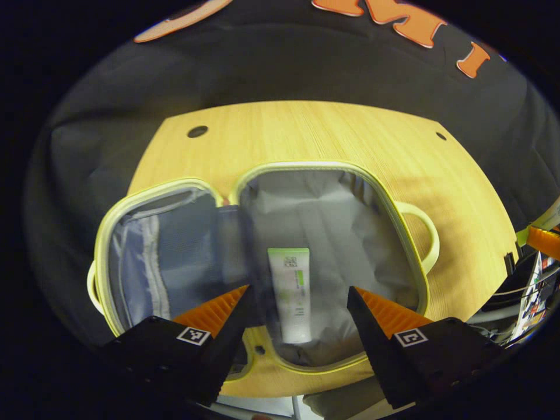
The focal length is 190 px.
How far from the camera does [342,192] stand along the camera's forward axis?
288 millimetres

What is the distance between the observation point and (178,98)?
39.7 centimetres

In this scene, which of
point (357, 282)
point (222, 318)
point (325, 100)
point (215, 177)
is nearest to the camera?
point (222, 318)

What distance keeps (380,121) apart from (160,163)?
0.657m

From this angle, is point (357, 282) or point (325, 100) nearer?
point (357, 282)

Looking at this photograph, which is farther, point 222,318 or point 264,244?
point 264,244

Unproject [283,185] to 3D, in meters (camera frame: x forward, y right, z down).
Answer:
(0.281, 0.004, -0.042)

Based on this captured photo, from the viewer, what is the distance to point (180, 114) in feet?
1.522

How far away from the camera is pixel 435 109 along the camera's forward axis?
1.442ft

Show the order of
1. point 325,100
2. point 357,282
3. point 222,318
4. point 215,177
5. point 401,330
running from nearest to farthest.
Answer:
point 401,330
point 222,318
point 357,282
point 215,177
point 325,100

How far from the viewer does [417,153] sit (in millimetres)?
428

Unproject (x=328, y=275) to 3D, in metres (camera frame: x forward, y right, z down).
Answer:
(0.233, 0.064, 0.102)

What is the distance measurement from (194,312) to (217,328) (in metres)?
0.025

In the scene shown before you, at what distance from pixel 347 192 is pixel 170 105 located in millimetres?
573

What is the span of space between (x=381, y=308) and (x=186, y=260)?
231 millimetres

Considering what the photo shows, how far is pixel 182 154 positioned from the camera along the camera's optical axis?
37.8 centimetres

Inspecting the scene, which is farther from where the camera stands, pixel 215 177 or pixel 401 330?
pixel 215 177

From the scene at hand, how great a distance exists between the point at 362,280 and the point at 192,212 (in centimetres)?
26.4

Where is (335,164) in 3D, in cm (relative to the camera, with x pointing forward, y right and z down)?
(26.6, 8.2, -7.9)

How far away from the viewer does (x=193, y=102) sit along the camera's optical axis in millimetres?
432

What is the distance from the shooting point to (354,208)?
0.280m

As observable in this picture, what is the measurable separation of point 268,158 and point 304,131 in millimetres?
142

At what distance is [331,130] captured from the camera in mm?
442
